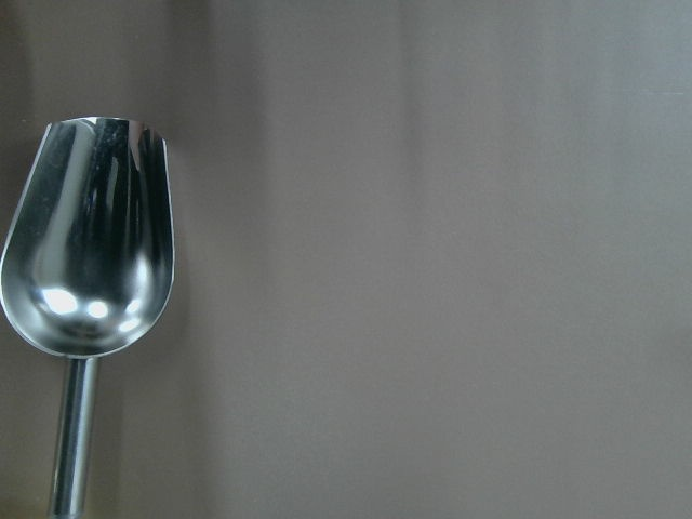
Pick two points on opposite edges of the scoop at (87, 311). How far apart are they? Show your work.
Real size ≈ 20.2 cm
Edge pixels: (87, 118), (87, 463)
Size in pixels = 463 - 118 = 345 px
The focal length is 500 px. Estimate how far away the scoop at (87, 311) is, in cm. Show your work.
Distance = focal length × real size / size in pixels = 500 × 20.2 / 345 = 29.3 cm
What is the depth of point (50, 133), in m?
0.292
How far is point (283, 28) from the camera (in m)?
0.320
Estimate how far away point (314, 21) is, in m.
0.321
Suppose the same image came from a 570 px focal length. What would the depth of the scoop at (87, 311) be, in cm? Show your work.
Distance = focal length × real size / size in pixels = 570 × 20.2 / 345 = 33.4 cm
